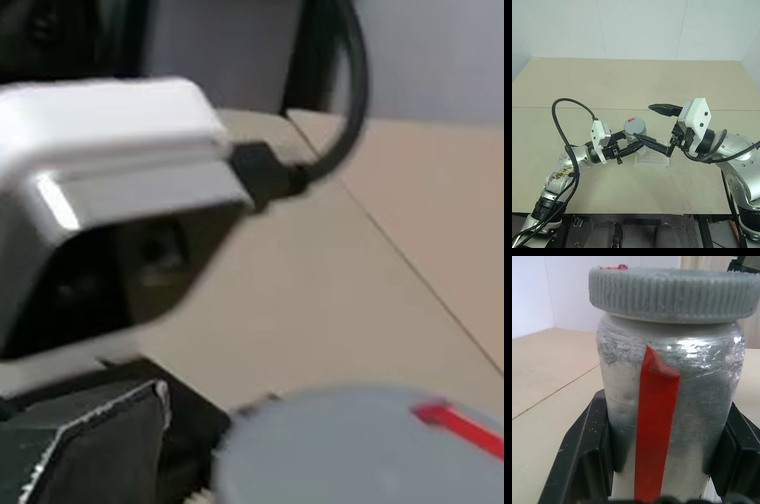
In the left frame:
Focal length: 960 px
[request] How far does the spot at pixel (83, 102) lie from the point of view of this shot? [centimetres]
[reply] 15.9 centimetres
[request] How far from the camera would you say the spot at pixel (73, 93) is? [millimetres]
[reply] 161 millimetres
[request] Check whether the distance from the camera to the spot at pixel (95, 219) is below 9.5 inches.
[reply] Yes
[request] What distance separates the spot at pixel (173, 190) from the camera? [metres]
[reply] 0.158 metres
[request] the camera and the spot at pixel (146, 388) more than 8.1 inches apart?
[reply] No
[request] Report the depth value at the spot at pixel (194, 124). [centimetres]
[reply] 17.8 centimetres
